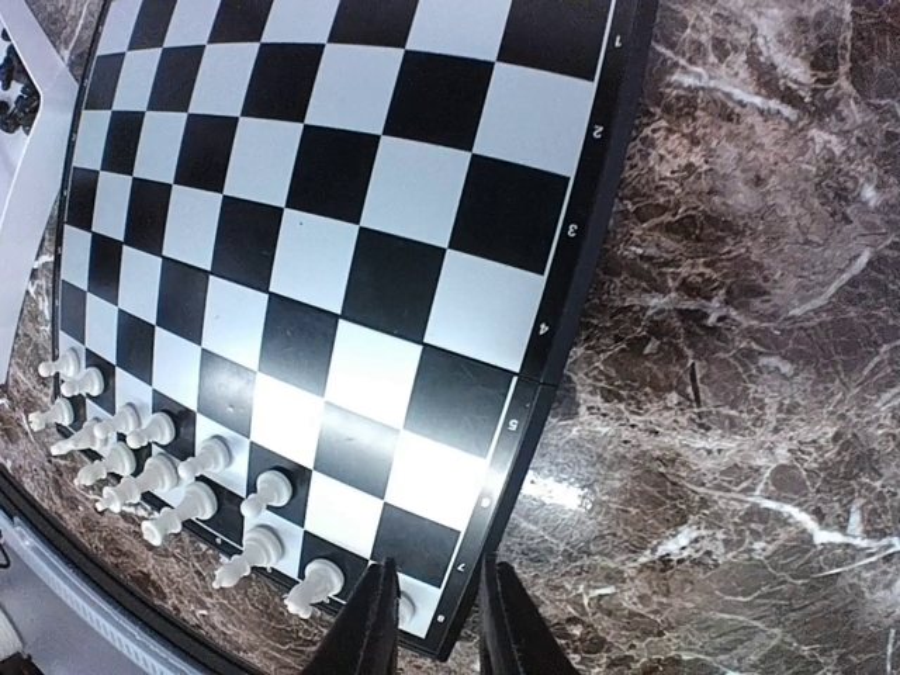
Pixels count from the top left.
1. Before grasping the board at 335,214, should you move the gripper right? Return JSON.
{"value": false}
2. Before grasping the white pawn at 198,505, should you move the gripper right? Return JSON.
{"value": false}
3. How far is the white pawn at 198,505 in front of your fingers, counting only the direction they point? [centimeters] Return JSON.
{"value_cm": 8.1}
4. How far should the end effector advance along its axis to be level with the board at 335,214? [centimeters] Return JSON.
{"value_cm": 10.0}
